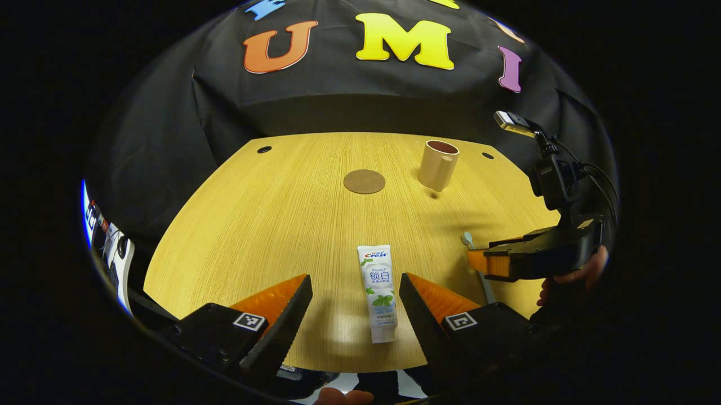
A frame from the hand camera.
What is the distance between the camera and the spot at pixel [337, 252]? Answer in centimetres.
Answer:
23.0 cm.
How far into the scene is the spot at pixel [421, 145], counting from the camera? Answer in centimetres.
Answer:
49.8 cm.
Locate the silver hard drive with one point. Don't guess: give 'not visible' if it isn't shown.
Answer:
not visible
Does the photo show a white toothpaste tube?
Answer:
Yes.
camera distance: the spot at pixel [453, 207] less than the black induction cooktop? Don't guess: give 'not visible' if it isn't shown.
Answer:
not visible
